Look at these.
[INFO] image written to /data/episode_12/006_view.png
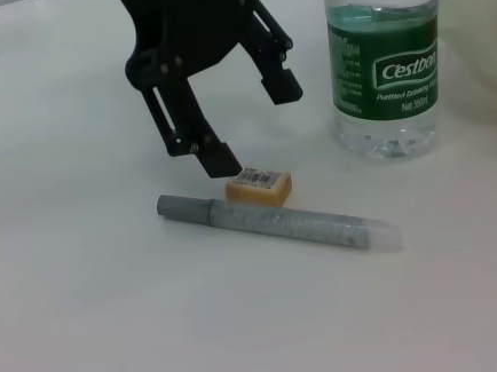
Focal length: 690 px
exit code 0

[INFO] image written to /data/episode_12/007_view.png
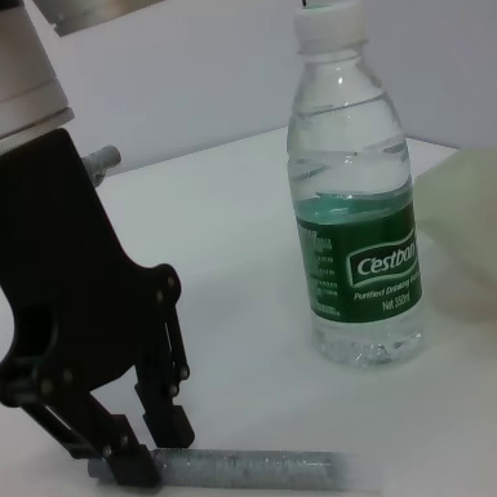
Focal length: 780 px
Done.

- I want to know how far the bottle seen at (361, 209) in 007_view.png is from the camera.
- roughly 37.1 centimeters
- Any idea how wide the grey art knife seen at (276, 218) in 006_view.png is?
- roughly 1.6 centimeters
